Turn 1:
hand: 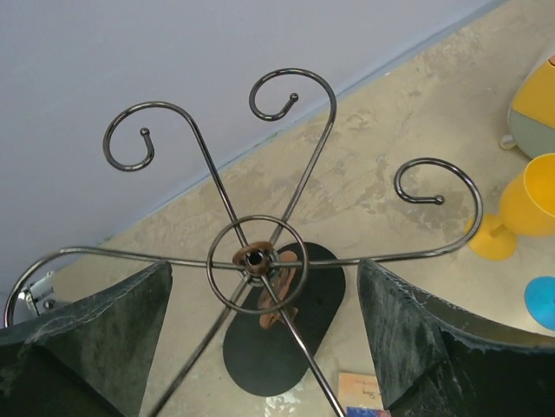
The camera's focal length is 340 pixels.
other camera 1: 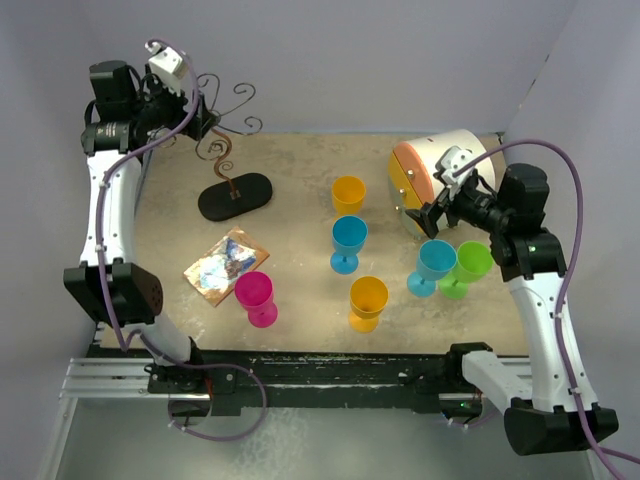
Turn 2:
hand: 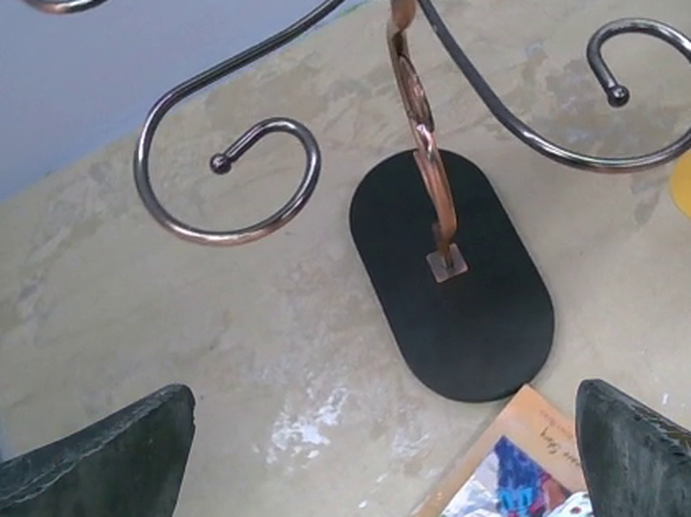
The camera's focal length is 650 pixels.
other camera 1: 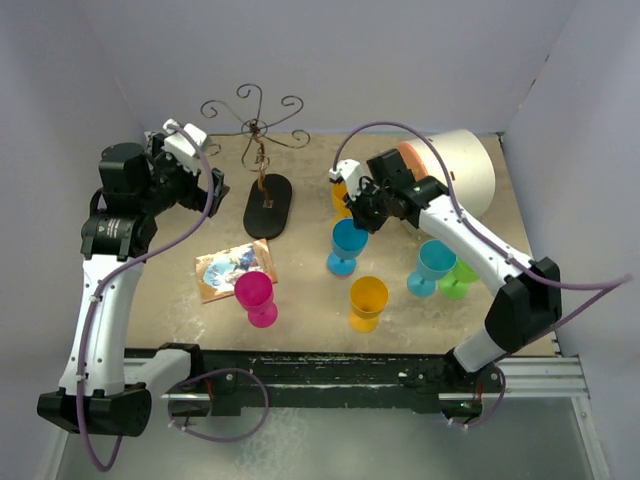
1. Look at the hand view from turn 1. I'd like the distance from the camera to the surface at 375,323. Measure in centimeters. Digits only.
12.2
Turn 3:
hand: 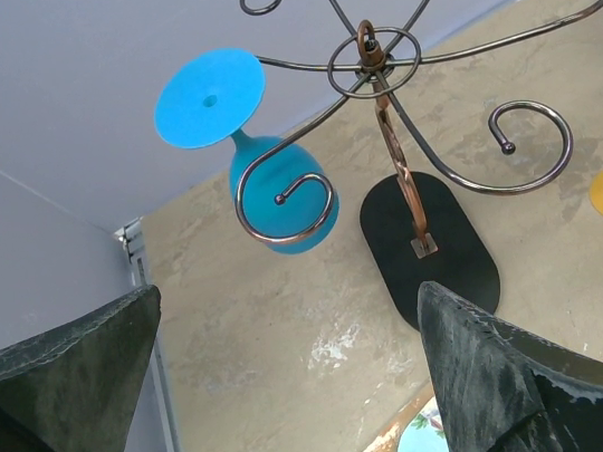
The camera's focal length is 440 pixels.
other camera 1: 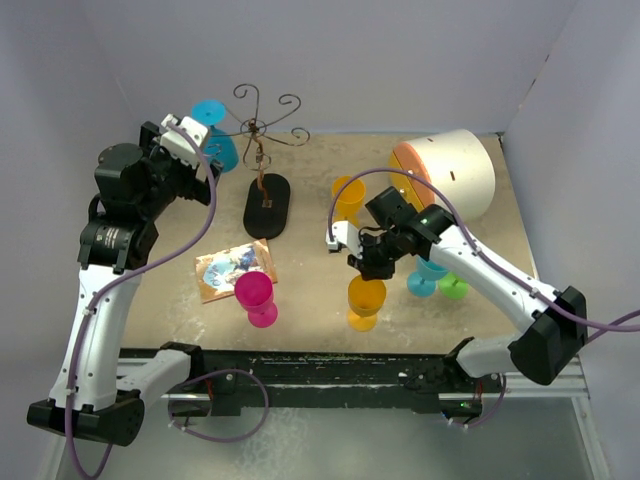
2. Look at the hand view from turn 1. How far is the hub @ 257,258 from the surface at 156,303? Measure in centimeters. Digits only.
6.1
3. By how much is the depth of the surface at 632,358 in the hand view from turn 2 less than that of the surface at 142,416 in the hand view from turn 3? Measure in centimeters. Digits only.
11.6
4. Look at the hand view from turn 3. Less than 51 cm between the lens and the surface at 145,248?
no
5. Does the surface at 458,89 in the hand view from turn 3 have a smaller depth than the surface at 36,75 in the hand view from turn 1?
no
